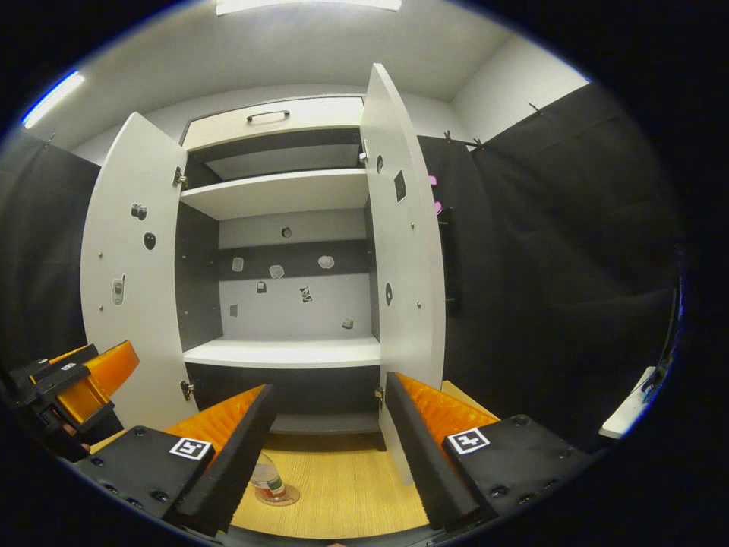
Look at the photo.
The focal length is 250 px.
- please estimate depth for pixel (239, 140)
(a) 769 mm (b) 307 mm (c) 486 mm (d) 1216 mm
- (c)
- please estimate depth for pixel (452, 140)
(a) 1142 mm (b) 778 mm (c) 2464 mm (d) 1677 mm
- (a)
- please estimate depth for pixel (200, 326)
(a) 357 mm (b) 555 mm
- (b)
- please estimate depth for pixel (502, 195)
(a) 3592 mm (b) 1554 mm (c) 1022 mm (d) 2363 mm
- (c)
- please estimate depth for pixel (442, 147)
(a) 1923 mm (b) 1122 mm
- (b)
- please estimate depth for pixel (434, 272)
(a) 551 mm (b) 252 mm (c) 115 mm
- (b)
